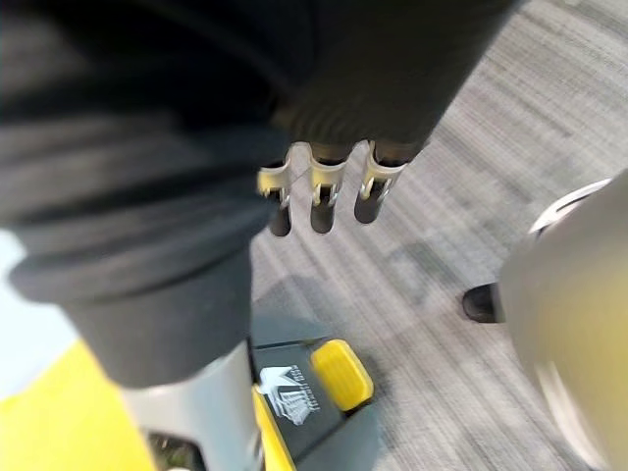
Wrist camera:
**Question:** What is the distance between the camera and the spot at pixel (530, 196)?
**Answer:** 20.2 in.

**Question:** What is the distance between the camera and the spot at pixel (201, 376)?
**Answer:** 2.5 in.

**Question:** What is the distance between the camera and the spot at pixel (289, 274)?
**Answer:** 26.6 in.

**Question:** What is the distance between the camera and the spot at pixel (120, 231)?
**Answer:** 1.8 in.

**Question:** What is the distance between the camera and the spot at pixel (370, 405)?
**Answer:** 21.5 in.

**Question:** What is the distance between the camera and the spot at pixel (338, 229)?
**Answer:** 25.4 in.

